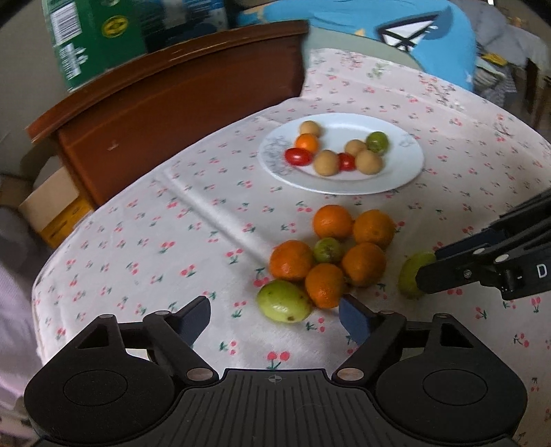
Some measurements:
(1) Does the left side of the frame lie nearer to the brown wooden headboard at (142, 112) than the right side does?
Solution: yes
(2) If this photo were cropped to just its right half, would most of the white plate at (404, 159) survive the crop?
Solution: yes
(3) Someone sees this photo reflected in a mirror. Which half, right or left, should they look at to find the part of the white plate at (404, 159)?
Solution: left
